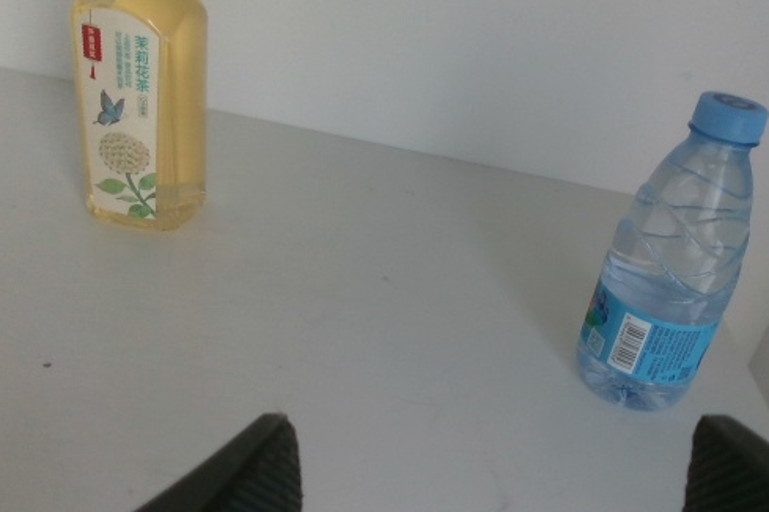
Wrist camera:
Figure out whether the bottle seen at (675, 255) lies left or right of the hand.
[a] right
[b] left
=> [a] right
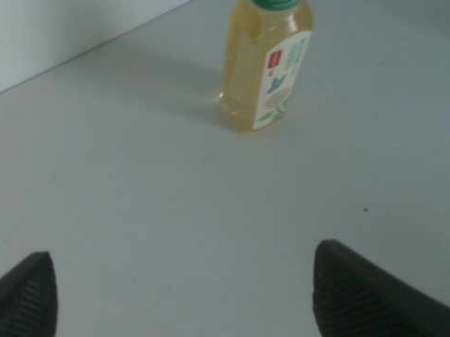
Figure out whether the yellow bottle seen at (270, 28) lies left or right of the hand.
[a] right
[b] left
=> [a] right
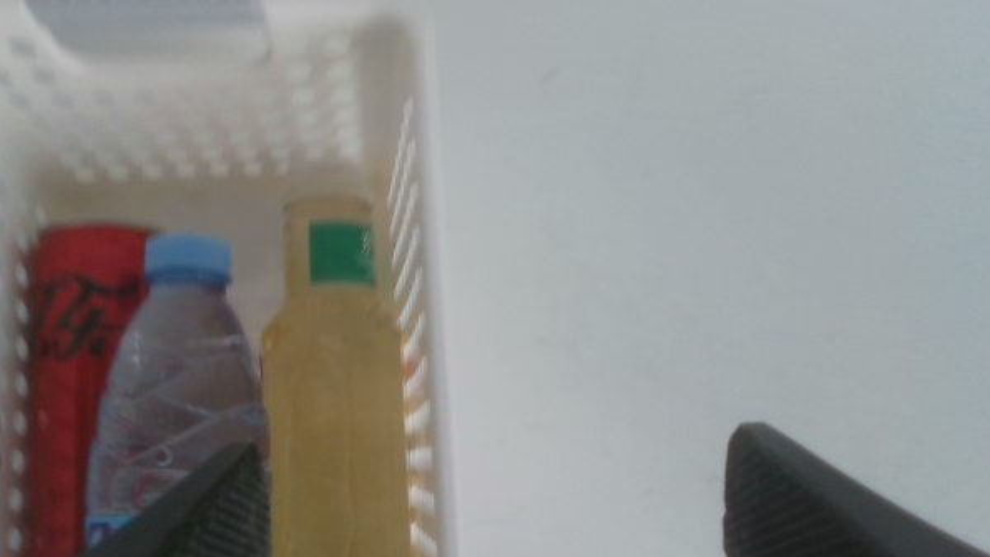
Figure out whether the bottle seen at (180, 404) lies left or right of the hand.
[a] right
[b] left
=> [b] left
